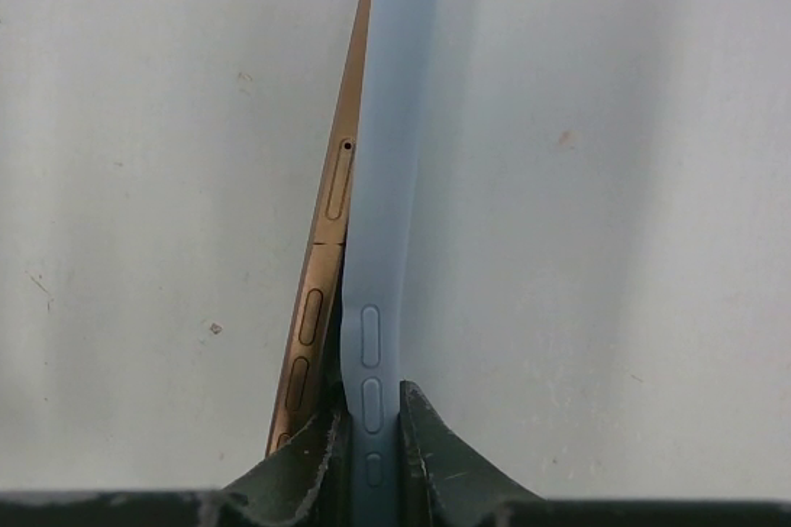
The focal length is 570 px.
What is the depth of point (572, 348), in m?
0.177
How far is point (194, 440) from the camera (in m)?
0.197
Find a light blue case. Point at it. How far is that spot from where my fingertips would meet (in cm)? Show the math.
Where the fingertips would meet: pixel (375, 395), depth: about 14.9 cm
Light blue case: pixel (400, 2), depth: about 9.4 cm
Ahead = object depth - fingertip depth = 9.4 - 14.9 = -5.5 cm
Right of the fingertips: about 0.5 cm
Down from the fingertips: about -7.2 cm
Distance = sqrt(ahead^2 + right^2 + down^2) = sqrt((-5.5)^2 + 0.5^2 + (-7.2)^2) = 9.1 cm
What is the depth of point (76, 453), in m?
0.203
